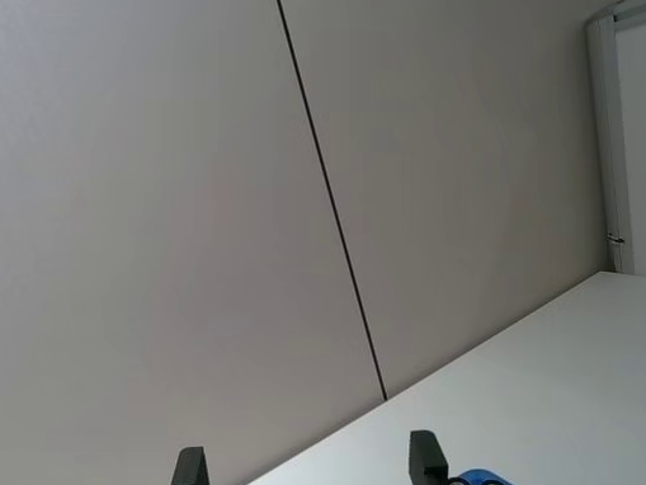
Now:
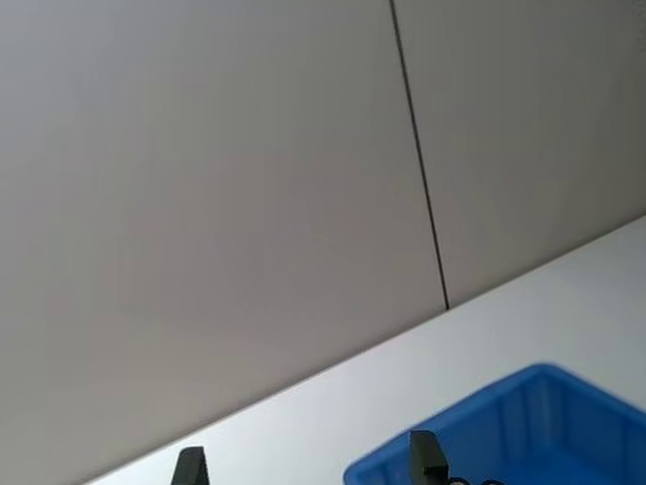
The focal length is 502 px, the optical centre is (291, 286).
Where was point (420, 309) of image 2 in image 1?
[355, 403]
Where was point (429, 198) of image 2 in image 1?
[356, 294]
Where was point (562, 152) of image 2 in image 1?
[476, 244]
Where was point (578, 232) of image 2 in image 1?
[498, 316]
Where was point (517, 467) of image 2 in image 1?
out of view
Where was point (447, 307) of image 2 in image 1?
[385, 397]
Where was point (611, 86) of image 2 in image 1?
[512, 184]
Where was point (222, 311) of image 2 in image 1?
[149, 425]
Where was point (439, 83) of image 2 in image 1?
[357, 186]
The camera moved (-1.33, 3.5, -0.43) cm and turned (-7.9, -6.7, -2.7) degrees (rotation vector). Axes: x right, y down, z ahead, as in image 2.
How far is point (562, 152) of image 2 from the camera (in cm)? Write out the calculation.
Same point in image 1: (476, 244)
Lens distortion: small
Without the rotation = (476, 244) rotated by (7.9, 6.7, 2.7) degrees = (555, 180)
Parallax in y = 180 − 152 = 28 px
Pixels from centre = 180 − 286 = -106 px
Depth = (focal length × move down − pixels from centre × move ahead) / parallax = (502 × 3.5 − (-106) × (-0.43)) / 28 = (1757 − 45.58) / 28 = 1711.42 / 28 = 61.1 cm
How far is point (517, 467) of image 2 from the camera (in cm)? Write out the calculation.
Same point in image 1: out of view, so can't triangulate
Depth by eye ≈ 36.7 cm
